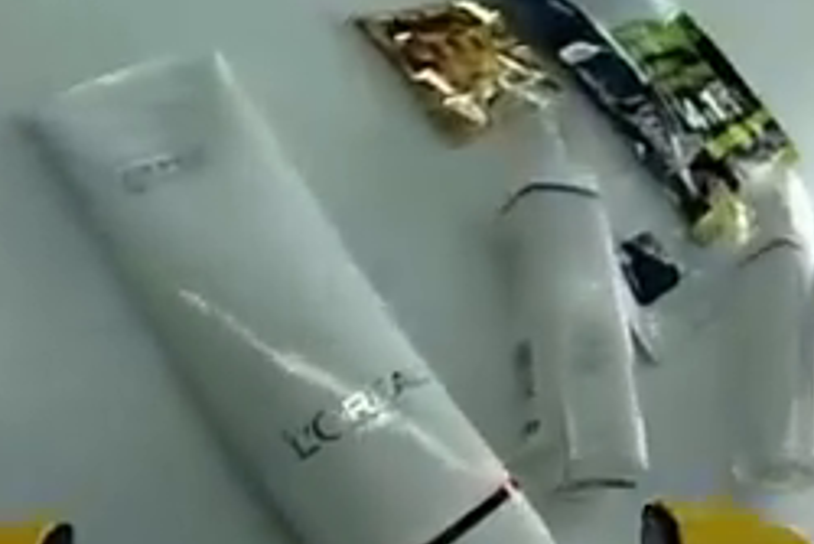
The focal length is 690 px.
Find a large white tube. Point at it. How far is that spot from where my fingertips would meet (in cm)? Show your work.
Where the fingertips would meet: at (342, 467), depth ≈ 12.4 cm
Large white tube: at (336, 421), depth ≈ 13.7 cm
Forward = object depth - fingertip depth = 13.7 - 12.4 = 1.3 cm
Right of the fingertips ≈ -0.1 cm
Down from the fingertips ≈ -0.5 cm
Straight-line distance = sqrt(forward^2 + right^2 + down^2) = sqrt(1.3^2 + (-0.1)^2 + (-0.5)^2) = 1.4 cm
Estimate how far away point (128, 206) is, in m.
0.171
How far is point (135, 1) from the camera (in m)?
0.225
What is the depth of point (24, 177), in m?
0.176
